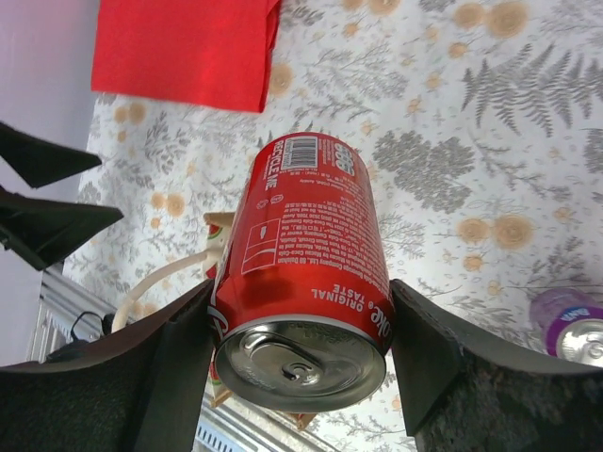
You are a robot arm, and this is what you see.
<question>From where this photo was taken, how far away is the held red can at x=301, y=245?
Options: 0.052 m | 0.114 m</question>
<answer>0.114 m</answer>
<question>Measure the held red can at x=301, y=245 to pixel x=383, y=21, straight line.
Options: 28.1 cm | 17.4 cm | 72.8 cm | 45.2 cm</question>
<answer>45.2 cm</answer>
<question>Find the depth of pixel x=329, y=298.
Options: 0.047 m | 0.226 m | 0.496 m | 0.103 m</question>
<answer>0.103 m</answer>
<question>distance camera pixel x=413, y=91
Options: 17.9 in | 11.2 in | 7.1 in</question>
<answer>17.9 in</answer>
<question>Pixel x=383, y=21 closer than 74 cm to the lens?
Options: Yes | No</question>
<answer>Yes</answer>
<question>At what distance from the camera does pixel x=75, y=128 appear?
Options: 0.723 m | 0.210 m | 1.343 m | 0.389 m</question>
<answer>0.723 m</answer>
